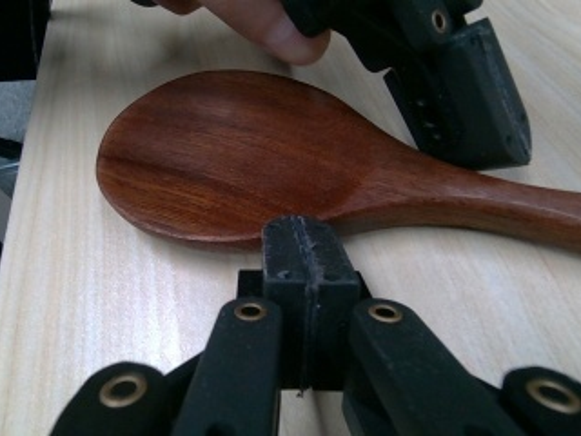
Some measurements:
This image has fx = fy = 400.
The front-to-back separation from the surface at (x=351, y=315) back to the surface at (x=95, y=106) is 3.8 in.
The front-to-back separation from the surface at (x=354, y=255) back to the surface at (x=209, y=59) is 2.4 in.
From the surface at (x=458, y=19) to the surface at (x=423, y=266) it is 2.6 in.
